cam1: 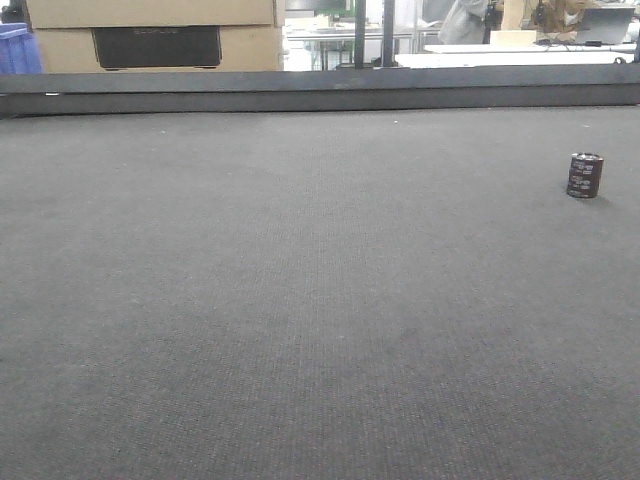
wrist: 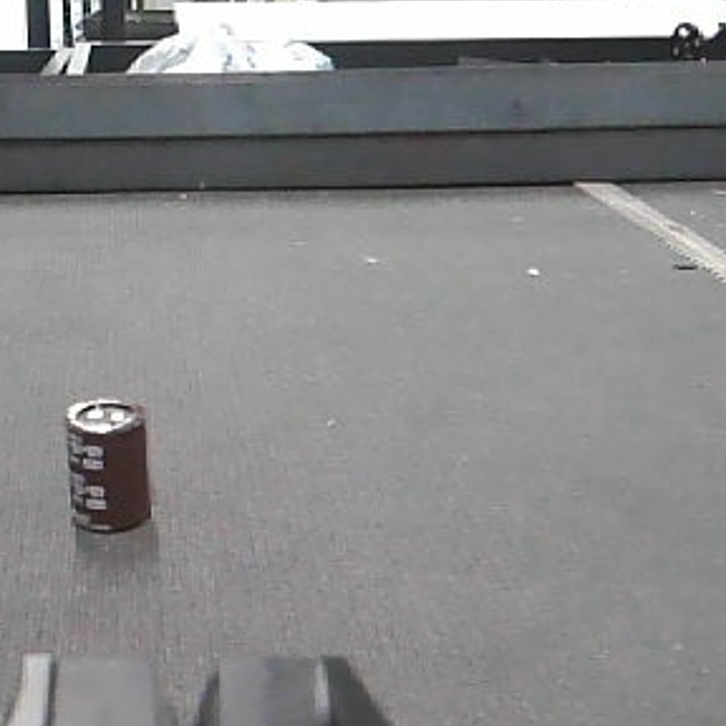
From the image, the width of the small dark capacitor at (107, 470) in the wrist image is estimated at 0.03 m.
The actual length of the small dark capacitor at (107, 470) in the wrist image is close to 0.05 m.
